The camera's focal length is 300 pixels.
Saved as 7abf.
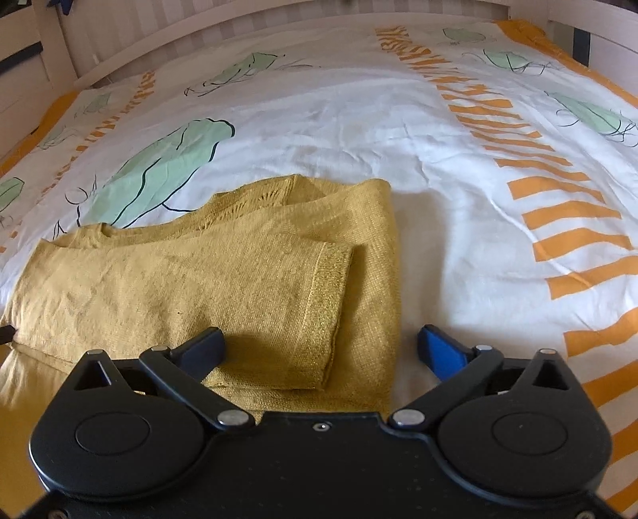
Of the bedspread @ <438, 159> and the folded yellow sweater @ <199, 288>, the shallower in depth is the folded yellow sweater.
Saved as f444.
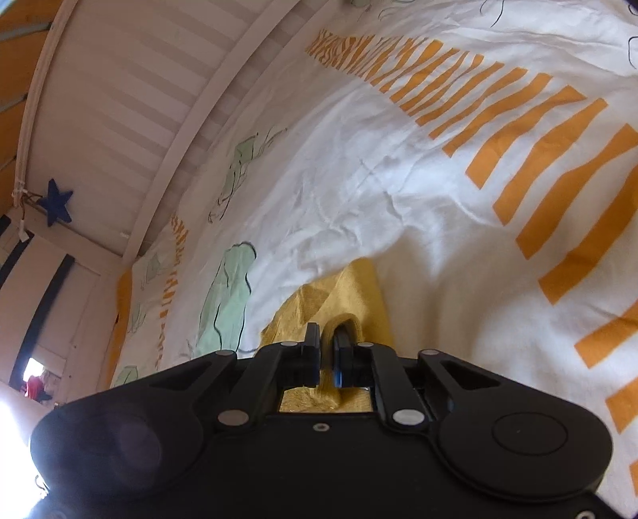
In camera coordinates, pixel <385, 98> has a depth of 29 centimeters.
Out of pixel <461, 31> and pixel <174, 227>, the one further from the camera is pixel <174, 227>.
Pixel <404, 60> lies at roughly 29 centimeters from the camera.
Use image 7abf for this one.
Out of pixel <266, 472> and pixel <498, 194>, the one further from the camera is pixel <498, 194>.
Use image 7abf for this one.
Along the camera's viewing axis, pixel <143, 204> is 28 centimeters out.
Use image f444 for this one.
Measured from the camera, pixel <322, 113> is 41 centimeters away.
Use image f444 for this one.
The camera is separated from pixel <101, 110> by 82 centimeters.
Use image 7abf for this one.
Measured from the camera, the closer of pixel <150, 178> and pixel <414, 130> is pixel <414, 130>.
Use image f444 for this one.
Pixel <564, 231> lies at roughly 10 centimeters from the camera.
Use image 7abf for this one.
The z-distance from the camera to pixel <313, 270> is 15 centimeters.
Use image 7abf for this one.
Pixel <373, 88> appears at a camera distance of 35 centimeters.
